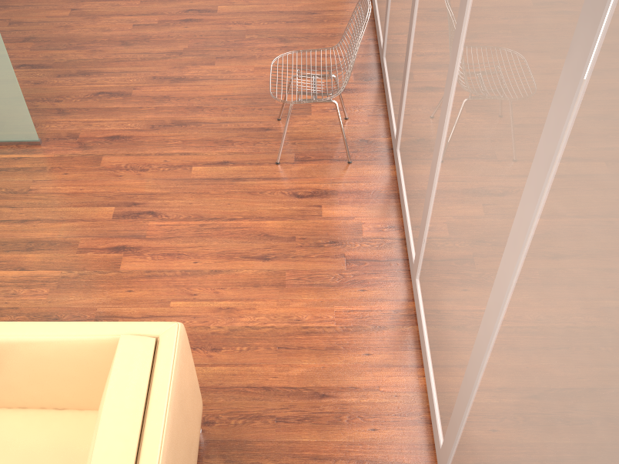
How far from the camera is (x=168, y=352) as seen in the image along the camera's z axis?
227 cm

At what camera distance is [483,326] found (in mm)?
2130

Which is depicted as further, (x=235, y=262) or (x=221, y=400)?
(x=235, y=262)

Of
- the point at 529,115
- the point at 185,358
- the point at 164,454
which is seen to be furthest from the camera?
the point at 185,358

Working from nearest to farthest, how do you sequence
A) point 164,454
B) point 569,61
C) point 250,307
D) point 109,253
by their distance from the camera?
1. point 569,61
2. point 164,454
3. point 250,307
4. point 109,253

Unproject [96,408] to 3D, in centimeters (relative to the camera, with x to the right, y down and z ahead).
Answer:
(-83, 68, 256)

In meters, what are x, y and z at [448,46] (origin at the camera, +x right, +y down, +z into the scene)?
(0.53, -0.71, 2.72)

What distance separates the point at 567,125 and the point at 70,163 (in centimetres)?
342

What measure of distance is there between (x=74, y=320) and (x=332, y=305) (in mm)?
1310

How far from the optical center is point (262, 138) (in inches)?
173

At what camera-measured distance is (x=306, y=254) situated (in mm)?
3691

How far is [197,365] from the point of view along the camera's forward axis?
318 cm

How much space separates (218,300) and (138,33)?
2809 mm

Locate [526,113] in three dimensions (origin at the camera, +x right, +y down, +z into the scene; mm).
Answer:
(546, -296, 1770)

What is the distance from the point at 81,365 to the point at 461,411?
1373mm

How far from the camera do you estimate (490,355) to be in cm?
207

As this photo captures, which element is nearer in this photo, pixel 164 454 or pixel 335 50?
pixel 164 454

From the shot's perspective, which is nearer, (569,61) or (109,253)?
(569,61)

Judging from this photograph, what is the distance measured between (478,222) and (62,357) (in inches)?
59.7

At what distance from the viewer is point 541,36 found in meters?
1.67

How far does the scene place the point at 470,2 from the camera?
93.4 inches

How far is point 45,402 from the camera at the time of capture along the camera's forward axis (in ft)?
8.32

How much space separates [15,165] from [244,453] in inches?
98.3
